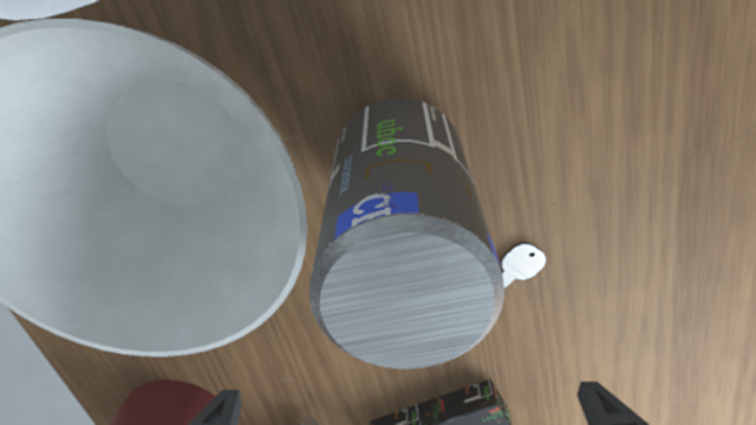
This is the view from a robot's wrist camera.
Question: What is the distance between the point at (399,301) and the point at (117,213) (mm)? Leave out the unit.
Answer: 179

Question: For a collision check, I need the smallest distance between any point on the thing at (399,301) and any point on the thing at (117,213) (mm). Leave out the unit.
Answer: 6

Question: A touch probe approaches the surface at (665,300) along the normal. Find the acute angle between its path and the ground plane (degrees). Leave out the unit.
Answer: 90

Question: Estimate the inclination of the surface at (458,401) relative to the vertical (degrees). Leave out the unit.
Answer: 0

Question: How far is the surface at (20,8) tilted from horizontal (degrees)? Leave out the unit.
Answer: 65

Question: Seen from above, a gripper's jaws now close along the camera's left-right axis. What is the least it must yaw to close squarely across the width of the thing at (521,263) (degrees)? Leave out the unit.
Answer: 35

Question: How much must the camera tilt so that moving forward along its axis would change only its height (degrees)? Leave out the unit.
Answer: 30

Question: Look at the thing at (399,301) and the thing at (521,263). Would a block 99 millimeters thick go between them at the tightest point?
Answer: nope

